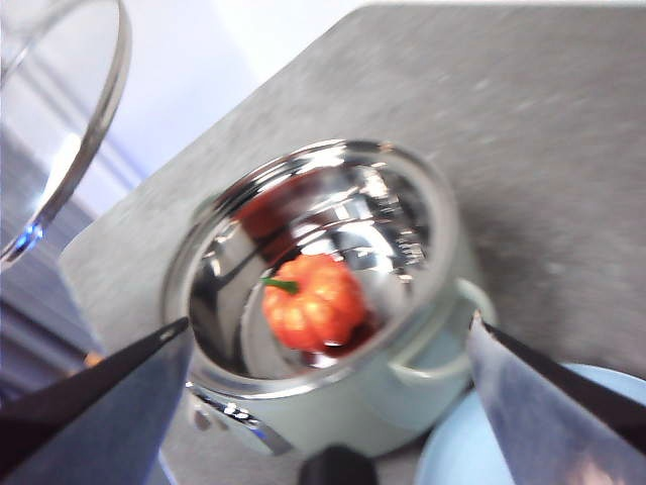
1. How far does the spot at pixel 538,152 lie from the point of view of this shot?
Approximately 19.1 inches
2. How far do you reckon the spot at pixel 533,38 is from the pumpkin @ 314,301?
Approximately 20.1 inches
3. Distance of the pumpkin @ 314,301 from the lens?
Approximately 13.3 inches
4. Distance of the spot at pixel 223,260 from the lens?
Approximately 16.4 inches
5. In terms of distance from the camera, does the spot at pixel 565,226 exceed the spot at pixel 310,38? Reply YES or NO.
NO
